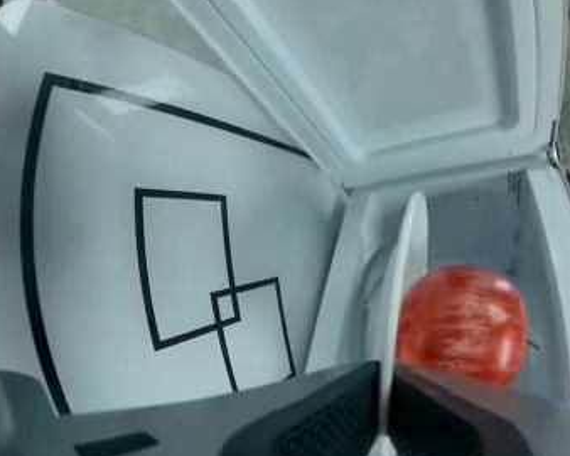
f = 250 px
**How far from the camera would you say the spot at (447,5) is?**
11.4 centimetres

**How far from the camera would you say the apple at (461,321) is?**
10.0 centimetres

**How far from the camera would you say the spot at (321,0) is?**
14.8 centimetres

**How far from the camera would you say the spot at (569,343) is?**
8.2 centimetres

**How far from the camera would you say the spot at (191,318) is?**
18.2 centimetres

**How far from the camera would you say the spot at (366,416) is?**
8.8 centimetres

